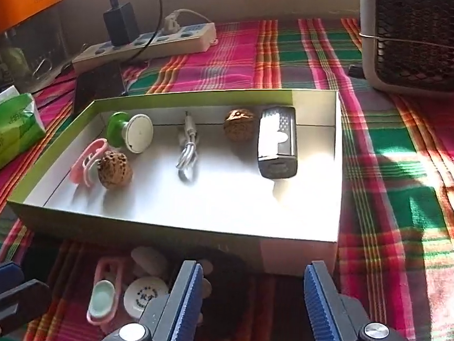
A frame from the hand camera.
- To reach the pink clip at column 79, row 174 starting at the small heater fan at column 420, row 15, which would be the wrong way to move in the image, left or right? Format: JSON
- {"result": "right"}
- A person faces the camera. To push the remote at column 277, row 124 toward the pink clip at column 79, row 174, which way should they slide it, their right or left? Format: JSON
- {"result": "right"}
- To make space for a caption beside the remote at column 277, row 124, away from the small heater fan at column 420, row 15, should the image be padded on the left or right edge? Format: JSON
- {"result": "left"}
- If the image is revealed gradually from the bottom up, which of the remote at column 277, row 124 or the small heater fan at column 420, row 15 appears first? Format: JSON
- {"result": "the remote"}
